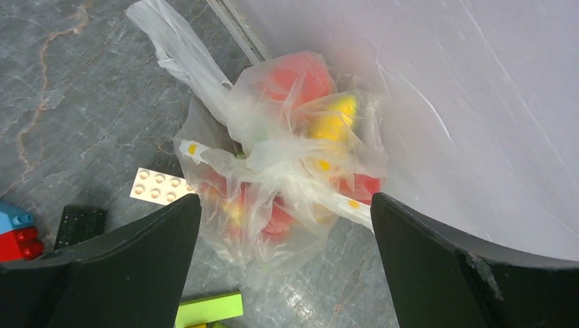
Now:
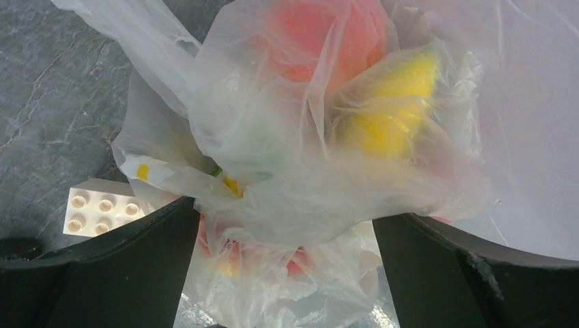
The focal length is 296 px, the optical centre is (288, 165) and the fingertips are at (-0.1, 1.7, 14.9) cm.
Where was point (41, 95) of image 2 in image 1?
[122, 115]
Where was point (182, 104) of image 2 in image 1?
[220, 113]
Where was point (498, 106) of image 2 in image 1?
[395, 126]
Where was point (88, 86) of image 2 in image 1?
[151, 112]
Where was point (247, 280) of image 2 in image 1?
[248, 216]
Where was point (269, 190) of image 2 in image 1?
[263, 143]
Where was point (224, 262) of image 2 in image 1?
[235, 204]
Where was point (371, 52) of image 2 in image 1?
[322, 94]
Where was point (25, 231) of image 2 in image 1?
[96, 202]
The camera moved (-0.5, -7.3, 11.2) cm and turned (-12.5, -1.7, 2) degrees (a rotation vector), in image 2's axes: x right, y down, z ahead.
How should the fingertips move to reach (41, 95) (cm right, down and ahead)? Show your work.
Match in image 1: (122, 115)
Lens distortion: small
Corrected for the turn = (122, 115) rotated by (12.5, 1.7, -2) degrees = (121, 53)
Parallax in x = 121 - 41 = 80 px
Pixels from centre = 121 - 288 = -167 px
Depth = (focal length * move right - pixels from centre * move ahead) / parallax = (296 * (-0.5) - (-167) * 11.2) / 80 = (-148 - (-1870.4)) / 80 = 1722.4 / 80 = 21.5 cm
Right of the camera ~ -18.2 cm
Down from the camera ~ -5.1 cm
From the fingertips = (right, down, depth) - fingertips = (-18.2, -5.1, 21.5) - (-0.1, 1.7, 14.9) = (-18.1, -6.8, 6.6) cm
If I closed now, would that point be between the fingertips? no
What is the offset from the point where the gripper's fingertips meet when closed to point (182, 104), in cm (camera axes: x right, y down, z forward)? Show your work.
Match in image 1: (220, 113)
Lens distortion: small
Corrected for the turn = (220, 113) rotated by (12.5, 1.7, -2) degrees = (222, 46)
Parallax in y = 46 - 104 = -58 px
Pixels from centre = 46 - 165 = -119 px
Depth = (focal length * move down - pixels from centre * move ahead) / parallax = (296 * (-7.3) - (-119) * 11.2) / (-58) = (-2160.8 - (-1332.8)) / (-58) = -828 / (-58) = 14.3 cm
Right of the camera = (x - centre x) * depth / focal length = (182 - 288) * 14.3 / 296 = -5.1 cm
Down from the camera = (y - centre y) * depth / focal length = (104 - 165) * 14.3 / 296 = -2.9 cm
From the fingertips = (right, down, depth) - fingertips = (-5.1, -2.9, 14.3) - (-0.1, 1.7, 14.9) = (-5.0, -4.6, -0.6) cm
If I closed now, would that point be between the fingertips? no
